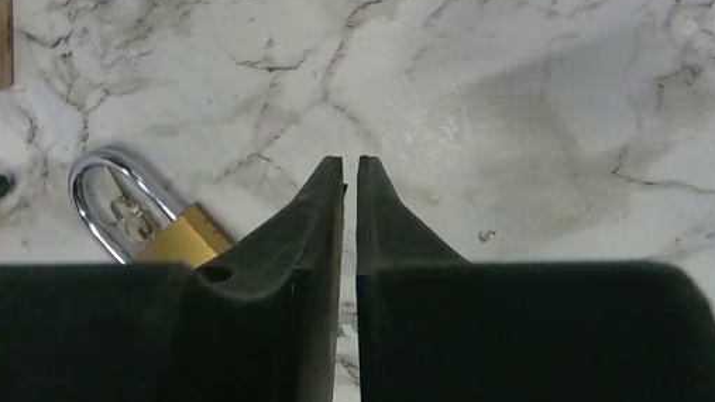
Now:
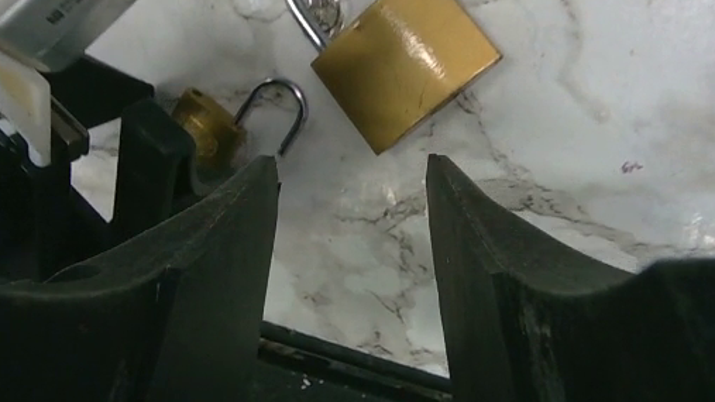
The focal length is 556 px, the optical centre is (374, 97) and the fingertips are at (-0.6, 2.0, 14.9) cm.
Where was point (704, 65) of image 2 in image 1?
[497, 116]
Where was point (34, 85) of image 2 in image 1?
out of view
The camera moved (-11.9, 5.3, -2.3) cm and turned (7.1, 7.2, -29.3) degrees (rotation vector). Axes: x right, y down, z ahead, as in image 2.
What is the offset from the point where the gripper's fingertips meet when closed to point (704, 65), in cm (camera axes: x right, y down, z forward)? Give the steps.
Same point in image 1: (497, 116)
Lens distortion: small
With the camera's turn undone = (497, 116) rotated by (-7.1, -7.2, 29.3) degrees = (388, 222)
Disparity in x = 388 - 704 = -316 px
Pixels from centre = 388 - 374 = 14 px
Depth = (focal length * move right - pixels from centre * move ahead) / disparity = (556 * (-11.9) - 14 * (-2.3)) / (-316) = (-6616.4 - (-32.2)) / (-316) = -6584.2 / (-316) = 20.8 cm
Right of the camera: about 12.5 cm
Down from the camera: about -1.2 cm
Offset = (right, down, depth) - fingertips = (12.5, -1.2, 20.8) - (-0.6, 2.0, 14.9) = (13.1, -3.2, 5.9) cm
Would the fingertips close on that exact spot? no
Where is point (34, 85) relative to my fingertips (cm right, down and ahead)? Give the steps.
Same point in image 1: out of view, so can't triangulate
Estimated depth: about 13.1 cm
Right of the camera = (x - centre x) * depth / focal length = (34 - 374) * 13.1 / 556 = -8.0 cm
Down from the camera = (y - centre y) * depth / focal length = (85 - 97) * 13.1 / 556 = -0.3 cm
Offset = (right, down, depth) - fingertips = (-8.0, -0.3, 13.1) - (-0.6, 2.0, 14.9) = (-7.4, -2.3, -1.8) cm
Would the fingertips close on that exact spot? no
